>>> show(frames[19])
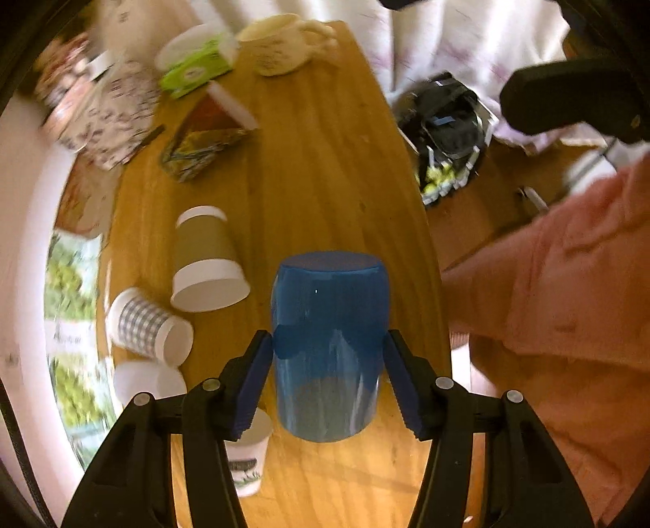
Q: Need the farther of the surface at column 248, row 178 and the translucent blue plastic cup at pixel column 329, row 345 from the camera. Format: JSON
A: {"estimate": "surface at column 248, row 178"}
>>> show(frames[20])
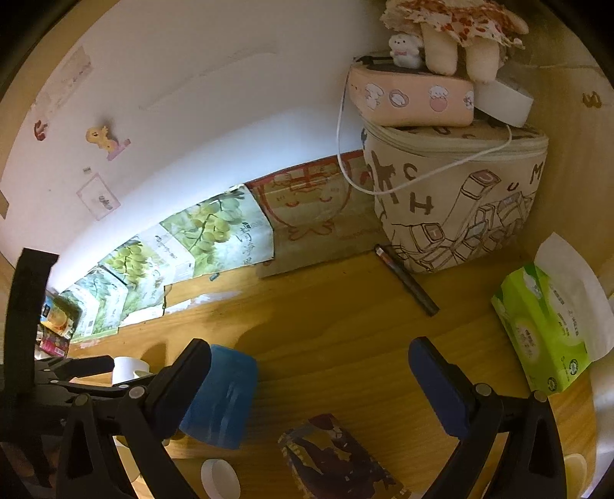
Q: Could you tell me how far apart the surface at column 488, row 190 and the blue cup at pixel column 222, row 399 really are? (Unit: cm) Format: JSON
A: {"estimate_cm": 31.7}
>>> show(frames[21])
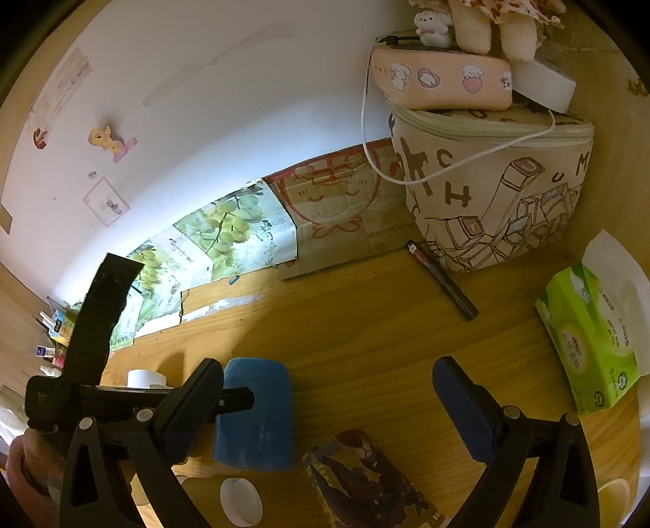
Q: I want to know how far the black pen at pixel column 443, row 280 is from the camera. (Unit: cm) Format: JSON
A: {"estimate_cm": 23.6}
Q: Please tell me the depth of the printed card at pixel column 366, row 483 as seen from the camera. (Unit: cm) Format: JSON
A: {"estimate_cm": 12.3}
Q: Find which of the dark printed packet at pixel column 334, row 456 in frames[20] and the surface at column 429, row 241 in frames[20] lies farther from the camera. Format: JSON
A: {"estimate": "surface at column 429, row 241 in frames[20]"}
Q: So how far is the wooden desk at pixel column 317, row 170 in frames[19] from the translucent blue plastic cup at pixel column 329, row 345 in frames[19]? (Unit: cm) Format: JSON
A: {"estimate_cm": 19.2}
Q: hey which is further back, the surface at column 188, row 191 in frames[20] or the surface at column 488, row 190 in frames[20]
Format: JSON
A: {"estimate": "surface at column 188, row 191 in frames[20]"}
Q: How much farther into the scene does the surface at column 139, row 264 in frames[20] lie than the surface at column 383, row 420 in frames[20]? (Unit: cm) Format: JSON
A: {"estimate_cm": 18.6}
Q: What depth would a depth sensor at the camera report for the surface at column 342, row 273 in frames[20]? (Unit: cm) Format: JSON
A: {"estimate_cm": 29.1}
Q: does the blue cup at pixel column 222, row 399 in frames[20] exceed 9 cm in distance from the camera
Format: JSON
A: {"estimate": true}
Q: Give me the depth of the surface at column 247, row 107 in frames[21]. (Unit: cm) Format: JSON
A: {"estimate_cm": 20.0}
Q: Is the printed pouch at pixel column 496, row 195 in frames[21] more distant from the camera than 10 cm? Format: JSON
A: {"estimate": true}
